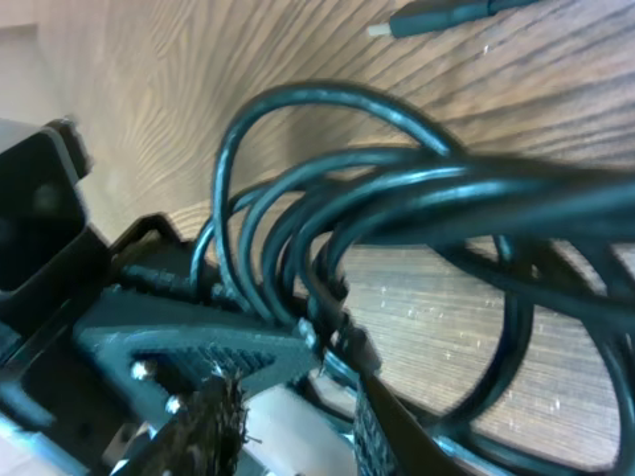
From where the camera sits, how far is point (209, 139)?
34.7 cm

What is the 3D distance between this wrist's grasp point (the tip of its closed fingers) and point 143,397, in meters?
0.087

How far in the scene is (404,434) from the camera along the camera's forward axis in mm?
67

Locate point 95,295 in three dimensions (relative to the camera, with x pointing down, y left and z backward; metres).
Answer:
(0.021, 0.081, -0.153)

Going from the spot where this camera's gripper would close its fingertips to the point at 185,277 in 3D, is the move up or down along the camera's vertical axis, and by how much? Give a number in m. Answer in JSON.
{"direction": "up", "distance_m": 0.021}

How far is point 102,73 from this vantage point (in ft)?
1.675

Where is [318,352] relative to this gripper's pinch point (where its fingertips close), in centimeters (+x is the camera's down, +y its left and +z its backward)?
(0.1, -0.4, -3.7)

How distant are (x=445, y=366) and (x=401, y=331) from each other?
0.031m

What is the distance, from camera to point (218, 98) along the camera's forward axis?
30.7cm

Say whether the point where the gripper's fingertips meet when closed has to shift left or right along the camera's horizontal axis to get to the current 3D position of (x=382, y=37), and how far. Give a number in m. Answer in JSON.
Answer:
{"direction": "right", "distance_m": 0.031}

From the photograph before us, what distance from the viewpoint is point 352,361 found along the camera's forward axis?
13.6 centimetres

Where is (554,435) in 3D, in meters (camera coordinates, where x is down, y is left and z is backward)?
(0.087, -0.104, -0.192)

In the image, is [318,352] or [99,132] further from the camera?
[99,132]

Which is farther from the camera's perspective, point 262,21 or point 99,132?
point 99,132

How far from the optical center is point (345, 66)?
20.0cm

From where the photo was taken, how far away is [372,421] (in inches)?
2.99

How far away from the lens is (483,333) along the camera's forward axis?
0.658ft

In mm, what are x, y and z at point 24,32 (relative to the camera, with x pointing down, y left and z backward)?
(-349, 496, -700)

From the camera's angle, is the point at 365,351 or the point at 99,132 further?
the point at 99,132

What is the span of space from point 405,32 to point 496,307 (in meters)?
0.120

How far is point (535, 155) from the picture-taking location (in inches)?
5.87

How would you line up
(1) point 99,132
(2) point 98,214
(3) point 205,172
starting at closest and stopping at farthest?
(3) point 205,172 → (1) point 99,132 → (2) point 98,214

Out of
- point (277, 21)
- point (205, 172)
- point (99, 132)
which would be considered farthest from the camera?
point (99, 132)

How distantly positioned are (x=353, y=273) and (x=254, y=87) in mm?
130

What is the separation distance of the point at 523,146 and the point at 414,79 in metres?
0.051

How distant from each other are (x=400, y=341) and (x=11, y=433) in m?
0.189

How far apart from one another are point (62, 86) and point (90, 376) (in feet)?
2.428
